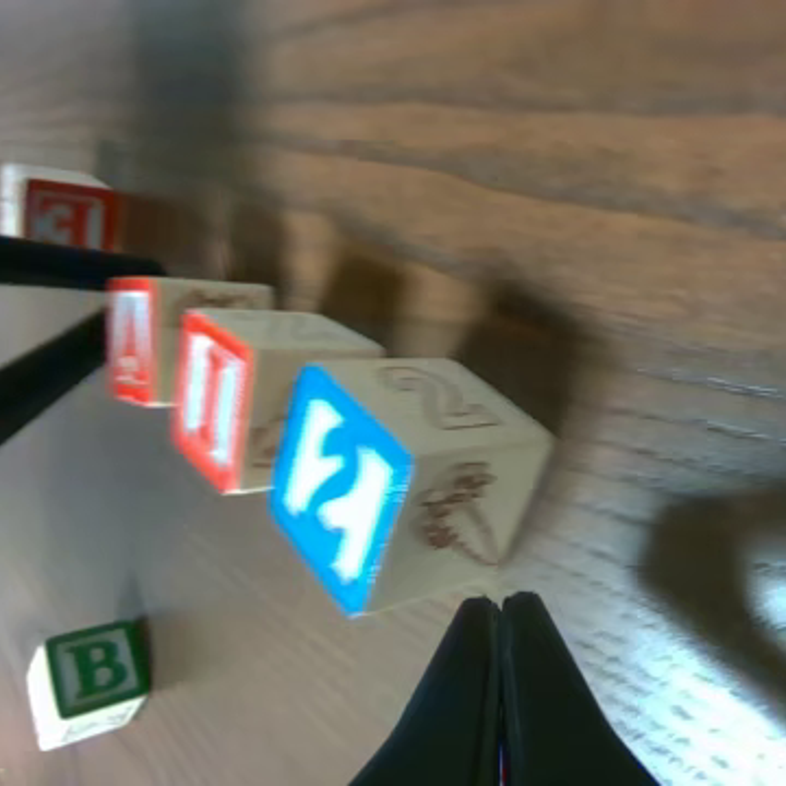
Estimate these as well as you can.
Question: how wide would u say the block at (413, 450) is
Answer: 4.1 cm

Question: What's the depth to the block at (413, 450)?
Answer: 9.5 cm

